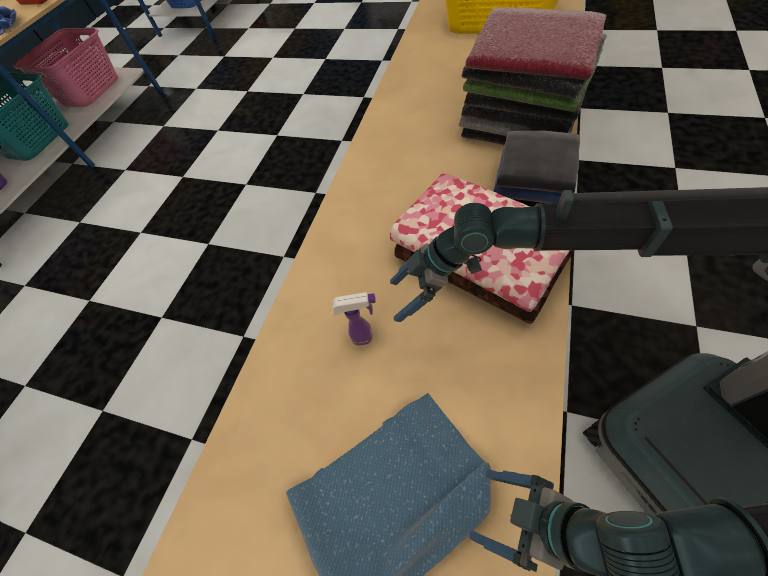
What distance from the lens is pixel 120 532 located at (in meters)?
1.516

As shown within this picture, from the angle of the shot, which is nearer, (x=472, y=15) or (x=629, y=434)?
(x=629, y=434)

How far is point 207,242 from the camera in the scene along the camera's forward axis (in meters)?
2.288

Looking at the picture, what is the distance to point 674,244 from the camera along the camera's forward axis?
58.2 cm

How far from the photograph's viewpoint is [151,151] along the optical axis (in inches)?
112.19

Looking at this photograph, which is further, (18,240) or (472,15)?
(18,240)

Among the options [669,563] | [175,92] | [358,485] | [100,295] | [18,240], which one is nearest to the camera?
[669,563]

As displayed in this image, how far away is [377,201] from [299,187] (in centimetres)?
139.7

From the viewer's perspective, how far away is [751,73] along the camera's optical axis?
248.4 cm

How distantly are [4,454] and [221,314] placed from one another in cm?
109.9

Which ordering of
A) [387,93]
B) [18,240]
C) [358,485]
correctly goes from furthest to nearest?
1. [18,240]
2. [387,93]
3. [358,485]

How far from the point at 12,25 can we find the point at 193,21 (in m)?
2.093

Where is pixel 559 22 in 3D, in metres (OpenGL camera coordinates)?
(0.498, 0.753, -1.095)

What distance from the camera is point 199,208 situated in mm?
2455

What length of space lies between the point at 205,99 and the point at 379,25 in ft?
5.421

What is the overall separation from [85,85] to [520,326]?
3.553m

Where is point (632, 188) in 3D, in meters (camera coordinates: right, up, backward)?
(1.357, 0.543, -2.107)

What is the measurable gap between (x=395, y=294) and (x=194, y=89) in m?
3.238

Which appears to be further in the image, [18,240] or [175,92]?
[175,92]

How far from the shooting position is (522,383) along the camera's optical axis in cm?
84.9

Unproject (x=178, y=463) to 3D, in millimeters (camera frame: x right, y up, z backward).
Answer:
(-867, -741, -1629)

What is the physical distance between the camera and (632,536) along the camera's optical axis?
0.372 m

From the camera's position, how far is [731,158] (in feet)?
6.995
